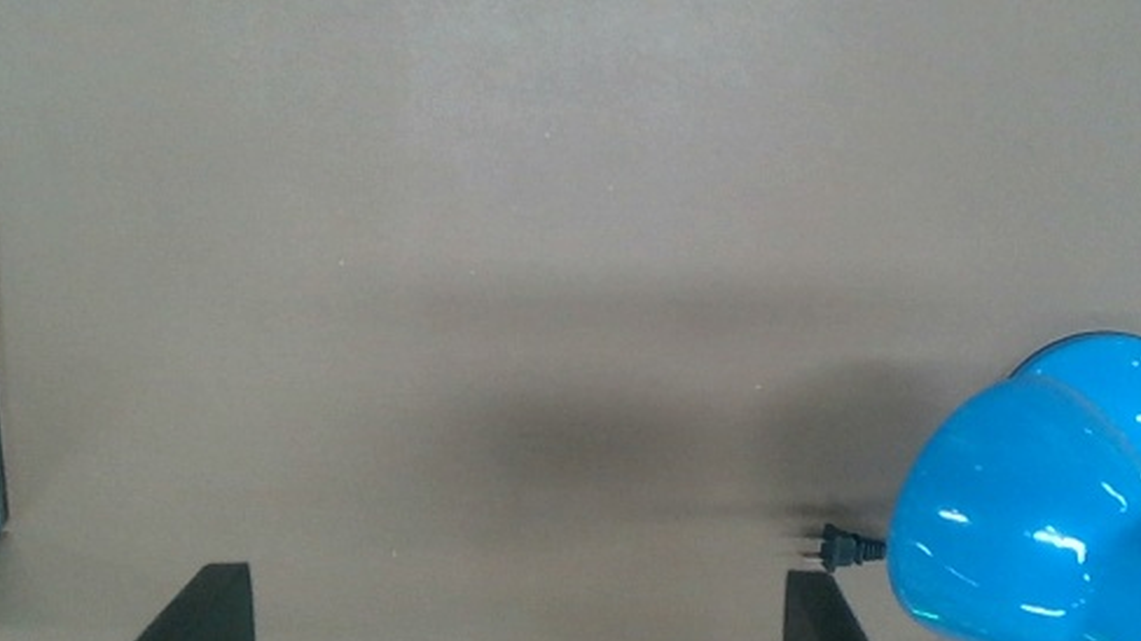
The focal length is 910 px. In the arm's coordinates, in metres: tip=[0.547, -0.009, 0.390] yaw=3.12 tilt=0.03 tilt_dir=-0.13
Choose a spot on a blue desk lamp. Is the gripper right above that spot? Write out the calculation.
Blue desk lamp: pixel (1041, 543)
Going straight down, the gripper lands at: (586, 286)
Error right in the image ≈ 0.171 m
Error up in the image ≈ -0.063 m
Image right, in the arm's axes = (cos(yaw), sin(yaw)) = (cos(3.12), sin(3.12)) = (-1.000, 0.022)
Image up, in the arm's axes = (-sin(yaw), cos(yaw)) = (-0.022, -1.000)
Move = error right × image right + error up × image up = 0.171 × (-1.000, 0.022) + (-0.063) × (-0.022, -1.000) = (-0.170, 0.067) m
Goal = tip + move = (0.547, -0.009) + (-0.170, 0.067) = (0.377, 0.058) m
Distance to move = √((-0.170)² + 0.067²) = 0.183 m
Lined up (within 0.02 m)? 0.183 ≥ 0.02, so no
